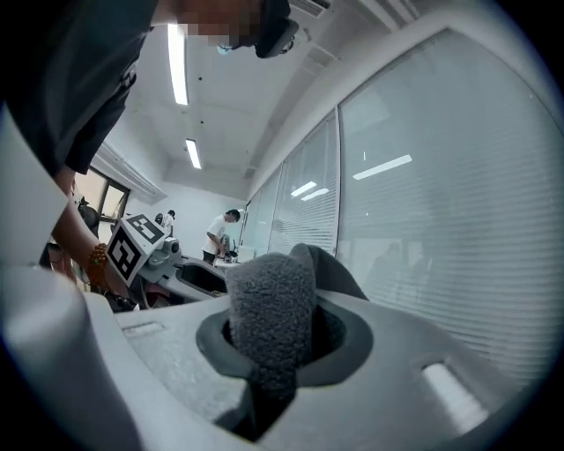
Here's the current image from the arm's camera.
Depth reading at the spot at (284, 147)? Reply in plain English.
Somewhere near 208 cm.
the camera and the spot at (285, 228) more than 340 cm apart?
no
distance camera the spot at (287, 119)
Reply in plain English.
About 224 cm.
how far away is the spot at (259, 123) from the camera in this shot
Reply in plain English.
The camera is 234 cm from the spot at (259, 123).
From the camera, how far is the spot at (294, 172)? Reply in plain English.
Maybe 157 cm.
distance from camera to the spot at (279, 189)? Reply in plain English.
The spot at (279, 189) sits about 188 cm away.
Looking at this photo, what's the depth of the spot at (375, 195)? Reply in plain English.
About 58 cm from the camera.
